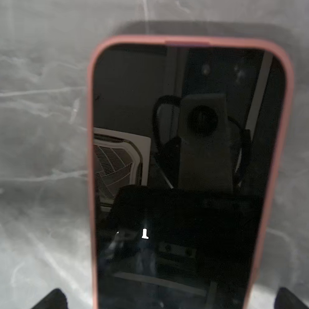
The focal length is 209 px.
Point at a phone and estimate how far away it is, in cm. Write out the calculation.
Position in the image: (182, 193)
Endpoints: (90, 202), (270, 205)
Span in the image = sqrt((270 - 90)^2 + (205 - 202)^2) = 180 px
True span ≈ 8.1 cm
Distance from the camera = focal length * true span / span in the image = 209 * 8.1 / 180 = 9.4 cm
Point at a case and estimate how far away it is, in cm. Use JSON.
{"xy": [286, 134], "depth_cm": 8.3}
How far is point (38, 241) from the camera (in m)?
0.114
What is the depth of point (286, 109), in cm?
7.9
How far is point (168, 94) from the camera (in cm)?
8.5
